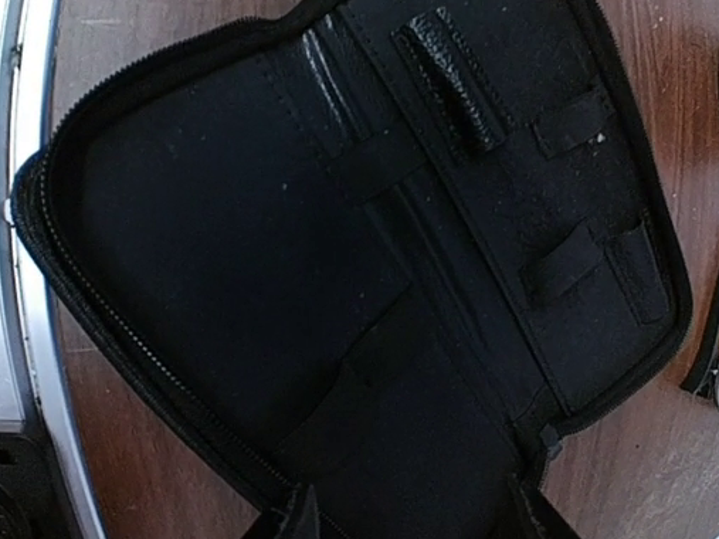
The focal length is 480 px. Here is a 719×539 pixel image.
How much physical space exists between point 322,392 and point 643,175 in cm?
16.2

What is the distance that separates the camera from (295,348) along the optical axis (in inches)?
5.77

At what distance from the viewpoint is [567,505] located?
0.770 feet

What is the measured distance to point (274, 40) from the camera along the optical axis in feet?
0.452

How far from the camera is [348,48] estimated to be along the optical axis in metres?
0.150

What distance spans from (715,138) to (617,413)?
17.6 centimetres

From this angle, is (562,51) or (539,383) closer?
(562,51)

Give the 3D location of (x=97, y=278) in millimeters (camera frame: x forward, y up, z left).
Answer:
(110, -3, 67)

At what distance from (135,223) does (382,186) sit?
0.080m

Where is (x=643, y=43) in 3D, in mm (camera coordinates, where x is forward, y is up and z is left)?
(197, 116, -144)

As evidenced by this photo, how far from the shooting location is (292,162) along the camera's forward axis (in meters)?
0.144

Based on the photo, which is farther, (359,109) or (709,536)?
(709,536)

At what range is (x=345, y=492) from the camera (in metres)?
0.161

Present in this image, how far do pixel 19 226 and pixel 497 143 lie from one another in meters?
0.157

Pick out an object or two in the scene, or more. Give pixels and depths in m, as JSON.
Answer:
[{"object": "open black case", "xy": [352, 239], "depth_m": 0.155}]

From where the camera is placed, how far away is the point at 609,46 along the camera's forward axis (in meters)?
0.160

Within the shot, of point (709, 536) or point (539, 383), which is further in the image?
point (709, 536)

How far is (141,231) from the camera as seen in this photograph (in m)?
0.119
